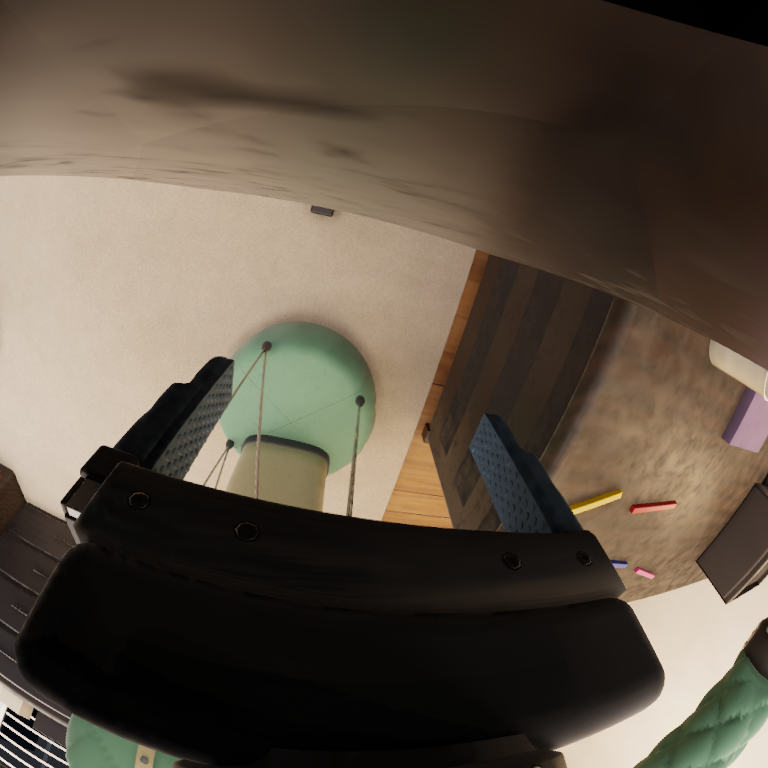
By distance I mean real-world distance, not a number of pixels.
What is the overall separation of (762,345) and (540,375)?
0.642 metres

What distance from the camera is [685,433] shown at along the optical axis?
49.0 centimetres

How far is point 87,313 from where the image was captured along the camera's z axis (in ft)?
3.405

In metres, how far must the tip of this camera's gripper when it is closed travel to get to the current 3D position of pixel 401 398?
1.127

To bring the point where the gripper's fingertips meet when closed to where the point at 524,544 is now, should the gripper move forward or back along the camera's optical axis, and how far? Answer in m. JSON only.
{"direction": "back", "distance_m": 0.085}

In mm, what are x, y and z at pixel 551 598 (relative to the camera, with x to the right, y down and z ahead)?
(32, 41, 54)

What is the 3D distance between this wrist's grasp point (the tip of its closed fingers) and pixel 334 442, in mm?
972

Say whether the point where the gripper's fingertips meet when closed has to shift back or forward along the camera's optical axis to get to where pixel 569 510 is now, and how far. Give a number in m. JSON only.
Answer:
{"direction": "back", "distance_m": 0.050}

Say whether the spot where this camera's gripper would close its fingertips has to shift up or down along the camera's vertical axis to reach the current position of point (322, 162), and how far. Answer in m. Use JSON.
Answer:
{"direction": "up", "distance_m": 0.066}

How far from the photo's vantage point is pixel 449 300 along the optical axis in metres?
1.131

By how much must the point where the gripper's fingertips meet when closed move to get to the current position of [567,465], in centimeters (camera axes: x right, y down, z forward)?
(29.3, 11.5, 33.6)

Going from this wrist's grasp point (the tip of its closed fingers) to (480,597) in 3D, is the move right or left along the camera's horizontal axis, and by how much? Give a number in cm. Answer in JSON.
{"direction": "right", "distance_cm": 2.7}

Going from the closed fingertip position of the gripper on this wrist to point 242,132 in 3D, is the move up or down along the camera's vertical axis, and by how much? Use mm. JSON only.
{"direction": "up", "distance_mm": 58}

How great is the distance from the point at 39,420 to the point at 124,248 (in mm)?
1126

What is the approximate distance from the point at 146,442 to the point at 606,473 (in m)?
0.626

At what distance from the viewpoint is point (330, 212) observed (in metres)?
0.957

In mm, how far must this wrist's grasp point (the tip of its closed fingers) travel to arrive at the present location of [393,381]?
1094

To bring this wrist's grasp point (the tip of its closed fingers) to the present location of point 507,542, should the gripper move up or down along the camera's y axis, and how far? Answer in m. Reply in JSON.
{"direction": "down", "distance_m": 0.023}

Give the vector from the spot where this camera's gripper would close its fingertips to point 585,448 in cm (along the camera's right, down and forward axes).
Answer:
(31.8, 8.8, 32.4)

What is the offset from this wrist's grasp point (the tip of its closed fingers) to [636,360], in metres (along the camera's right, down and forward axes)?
(0.370, -0.043, 0.265)
